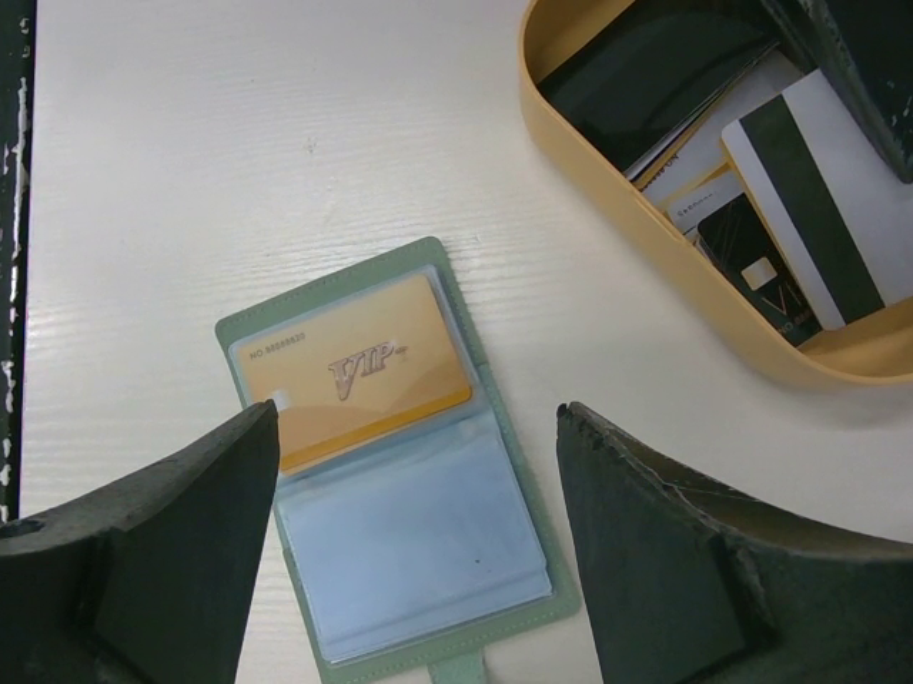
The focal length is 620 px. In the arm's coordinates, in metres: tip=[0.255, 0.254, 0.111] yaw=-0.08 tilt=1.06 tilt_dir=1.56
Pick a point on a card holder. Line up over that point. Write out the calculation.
Card holder: at (410, 516)
Going straight down, the gripper lands at: (447, 427)
Error right in the image ≈ -0.014 m
Error up in the image ≈ -0.034 m
Image right, in the arm's axes = (cos(yaw), sin(yaw)) = (cos(-0.08), sin(-0.08)) = (0.997, -0.080)
Image up, in the arm's axes = (-sin(yaw), cos(yaw)) = (0.080, 0.997)
Move = error right × image right + error up × image up = -0.014 × (0.997, -0.080) + (-0.034) × (0.080, 0.997) = (-0.017, -0.033) m
New position = tip + move = (0.255, 0.254) + (-0.017, -0.033) = (0.238, 0.221) m
Length of the move = √((-0.017)² + (-0.033)²) = 0.037 m
Lined up before the move (within 0.02 m)? 0.037 ≥ 0.02, so no
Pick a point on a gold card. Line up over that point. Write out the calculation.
Gold card: at (360, 369)
Going straight down, the gripper lands at: (447, 427)
Error right in the image ≈ -0.035 m
Error up in the image ≈ 0.023 m
Image right, in the arm's axes = (cos(yaw), sin(yaw)) = (cos(-0.08), sin(-0.08)) = (0.997, -0.080)
Image up, in the arm's axes = (-sin(yaw), cos(yaw)) = (0.080, 0.997)
Move = error right × image right + error up × image up = -0.035 × (0.997, -0.080) + 0.023 × (0.080, 0.997) = (-0.033, 0.026) m
New position = tip + move = (0.255, 0.254) + (-0.033, 0.026) = (0.222, 0.280) m
Length of the move = √((-0.033)² + 0.026²) = 0.042 m
Lined up before the move (within 0.02 m)? 0.042 ≥ 0.02, so no
